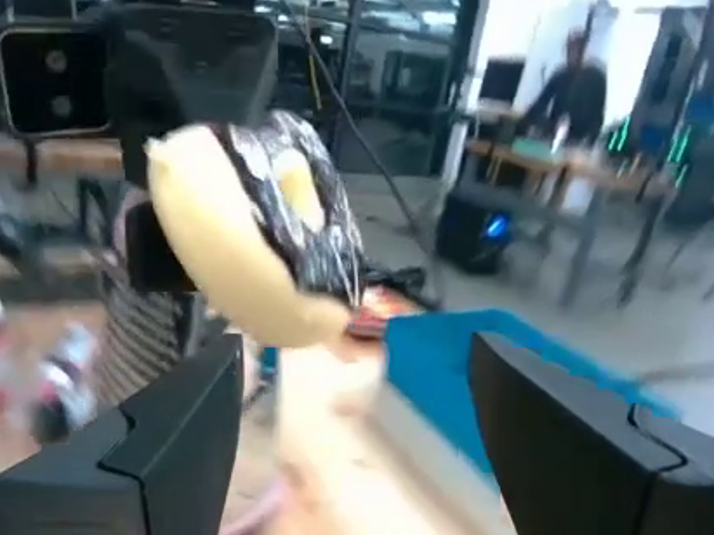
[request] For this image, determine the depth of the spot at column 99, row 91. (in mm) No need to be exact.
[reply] 235
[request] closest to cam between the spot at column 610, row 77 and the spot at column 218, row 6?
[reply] spot at column 218, row 6
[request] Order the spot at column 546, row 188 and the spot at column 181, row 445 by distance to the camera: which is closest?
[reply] spot at column 181, row 445
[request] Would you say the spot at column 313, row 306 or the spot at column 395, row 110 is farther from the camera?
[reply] spot at column 395, row 110
